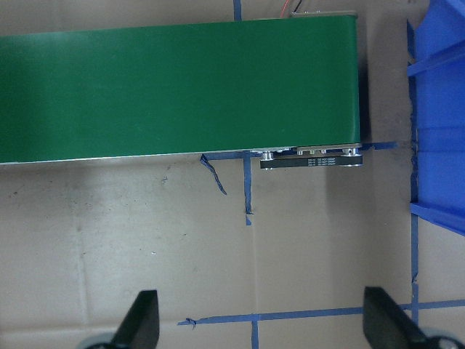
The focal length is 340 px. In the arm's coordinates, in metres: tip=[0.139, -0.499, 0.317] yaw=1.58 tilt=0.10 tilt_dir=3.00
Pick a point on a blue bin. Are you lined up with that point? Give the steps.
Blue bin: pixel (437, 74)
Going straight down, the gripper lands at: (240, 211)
Error right in the picture ≈ 0.242 m
Error up in the picture ≈ 0.170 m
Picture right, in the arm's axes = (cos(yaw), sin(yaw)) = (cos(1.58), sin(1.58)) = (-0.009, 1.000)
Picture up, in the arm's axes = (-sin(yaw), cos(yaw)) = (-1.000, -0.009)
Move = error right · picture right + error up · picture up = 0.242 · (-0.009, 1.000) + 0.170 · (-1.000, -0.009) = (-0.172, 0.240) m
New position = tip + move = (0.139, -0.499) + (-0.172, 0.240) = (-0.033, -0.259) m
Length of the move = √((-0.172)² + 0.240²) = 0.295 m
Lined up (within 0.02 m)? 0.295 ≥ 0.02, so no
